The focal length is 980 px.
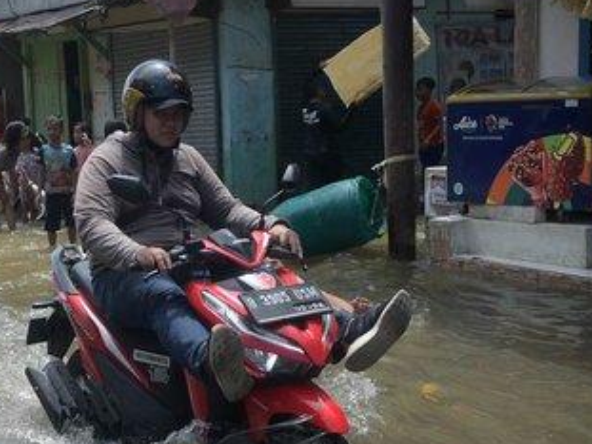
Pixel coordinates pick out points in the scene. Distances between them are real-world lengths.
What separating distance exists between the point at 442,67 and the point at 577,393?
9.55 meters

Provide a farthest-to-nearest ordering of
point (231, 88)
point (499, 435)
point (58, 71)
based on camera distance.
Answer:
point (58, 71) > point (231, 88) > point (499, 435)

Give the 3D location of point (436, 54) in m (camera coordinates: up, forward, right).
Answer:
(2.40, 14.50, 2.00)

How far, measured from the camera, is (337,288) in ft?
28.5

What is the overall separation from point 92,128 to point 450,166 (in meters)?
9.96

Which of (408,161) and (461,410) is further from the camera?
(408,161)

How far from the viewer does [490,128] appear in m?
8.66

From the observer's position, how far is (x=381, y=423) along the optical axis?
16.7 feet

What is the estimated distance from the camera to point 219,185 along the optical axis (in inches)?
190

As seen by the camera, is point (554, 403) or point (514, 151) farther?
point (514, 151)

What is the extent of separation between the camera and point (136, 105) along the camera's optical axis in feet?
14.4

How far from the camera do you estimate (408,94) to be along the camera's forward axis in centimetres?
929

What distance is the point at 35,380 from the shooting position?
16.6 ft

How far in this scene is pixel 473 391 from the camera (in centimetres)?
565

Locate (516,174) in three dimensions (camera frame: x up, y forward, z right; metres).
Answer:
(0.39, 8.49, 1.83)

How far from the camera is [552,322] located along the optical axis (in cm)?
705

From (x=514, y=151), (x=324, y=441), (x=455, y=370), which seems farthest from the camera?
(x=514, y=151)

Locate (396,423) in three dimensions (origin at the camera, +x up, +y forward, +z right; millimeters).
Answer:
(-1039, 5087, 514)

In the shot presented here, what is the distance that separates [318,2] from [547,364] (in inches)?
328

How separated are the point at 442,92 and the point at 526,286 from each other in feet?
22.7

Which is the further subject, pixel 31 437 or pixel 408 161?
pixel 408 161

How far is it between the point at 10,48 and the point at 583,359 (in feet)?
51.3

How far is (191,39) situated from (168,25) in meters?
0.41
